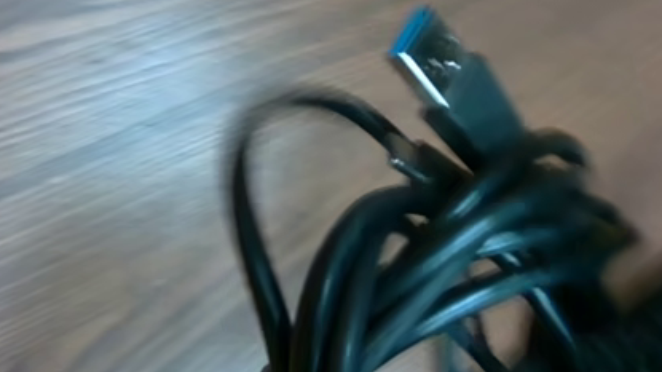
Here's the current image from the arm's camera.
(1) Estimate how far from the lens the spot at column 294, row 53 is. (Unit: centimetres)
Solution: approx. 34.0 centimetres
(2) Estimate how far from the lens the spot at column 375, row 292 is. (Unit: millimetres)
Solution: approx. 88 millimetres
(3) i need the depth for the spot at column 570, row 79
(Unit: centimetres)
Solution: approx. 42.4 centimetres
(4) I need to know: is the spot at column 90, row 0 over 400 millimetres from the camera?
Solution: no
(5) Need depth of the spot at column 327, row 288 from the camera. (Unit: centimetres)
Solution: approx. 8.5 centimetres
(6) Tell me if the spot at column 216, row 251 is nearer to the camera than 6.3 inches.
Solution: no
